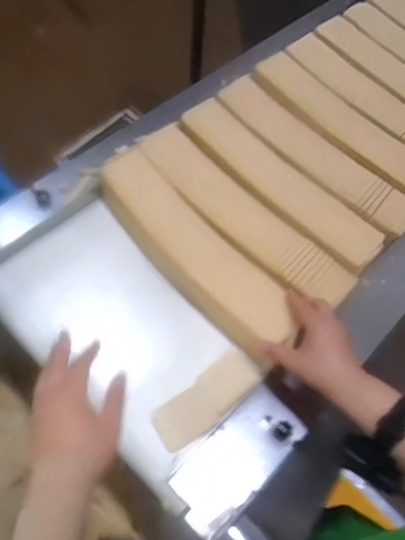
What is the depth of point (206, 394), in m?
0.568
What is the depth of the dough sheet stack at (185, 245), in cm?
62.9
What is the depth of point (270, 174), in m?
0.677
